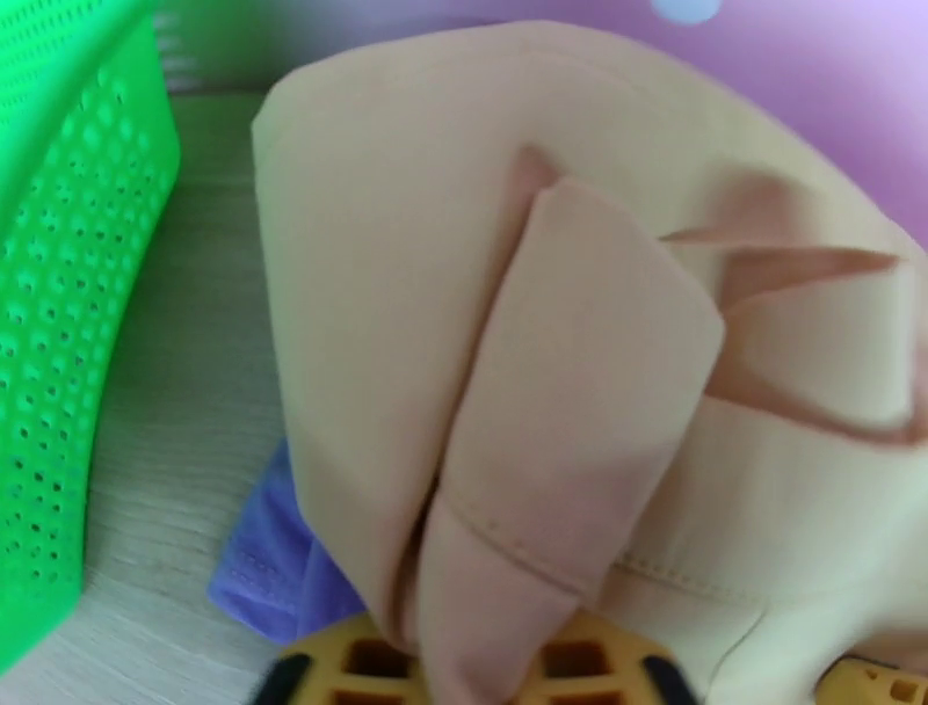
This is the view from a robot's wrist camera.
Lining the jaws up with the tan cloth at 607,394 requires a translation of 0.017 m right and 0.050 m up.
Counting only the direction the gripper points, the smaller garment at 278,581 is ahead of the jaw tips by 0.016 m.
The lateral correction needed for the smaller garment at 278,581 is to the left.
